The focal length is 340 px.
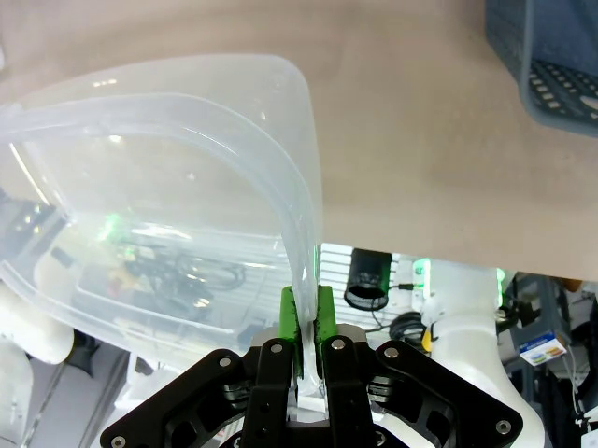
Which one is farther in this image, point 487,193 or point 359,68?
point 487,193

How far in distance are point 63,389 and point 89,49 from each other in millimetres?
3506

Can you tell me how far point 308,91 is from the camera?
297 mm

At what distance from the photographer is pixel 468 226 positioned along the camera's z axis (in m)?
0.361

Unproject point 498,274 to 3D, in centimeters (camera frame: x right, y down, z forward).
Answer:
(34.7, 7.7, 51.9)

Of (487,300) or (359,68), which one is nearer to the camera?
(359,68)

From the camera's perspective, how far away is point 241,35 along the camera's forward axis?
10.73 inches

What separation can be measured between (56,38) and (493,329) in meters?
0.727

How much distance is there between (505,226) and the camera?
0.346m

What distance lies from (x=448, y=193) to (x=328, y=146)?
0.139m

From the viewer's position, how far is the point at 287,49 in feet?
0.901

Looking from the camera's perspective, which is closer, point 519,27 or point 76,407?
point 519,27

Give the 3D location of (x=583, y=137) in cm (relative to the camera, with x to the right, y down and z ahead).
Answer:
(28.5, -9.4, 24.5)

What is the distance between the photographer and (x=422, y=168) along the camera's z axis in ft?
1.073

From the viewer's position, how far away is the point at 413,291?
0.608 metres

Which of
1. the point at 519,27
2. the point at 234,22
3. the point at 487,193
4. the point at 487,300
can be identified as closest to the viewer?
the point at 519,27

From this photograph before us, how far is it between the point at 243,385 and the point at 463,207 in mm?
325

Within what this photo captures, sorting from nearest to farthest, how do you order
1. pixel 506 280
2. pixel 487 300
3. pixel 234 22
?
pixel 234 22 < pixel 487 300 < pixel 506 280

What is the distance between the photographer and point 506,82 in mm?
241

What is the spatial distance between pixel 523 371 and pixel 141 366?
235.8 cm

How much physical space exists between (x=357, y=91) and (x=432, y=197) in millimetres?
141

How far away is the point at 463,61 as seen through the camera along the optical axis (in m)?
0.242

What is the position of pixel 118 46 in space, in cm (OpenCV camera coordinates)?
(-20.0, -20.4, 29.8)
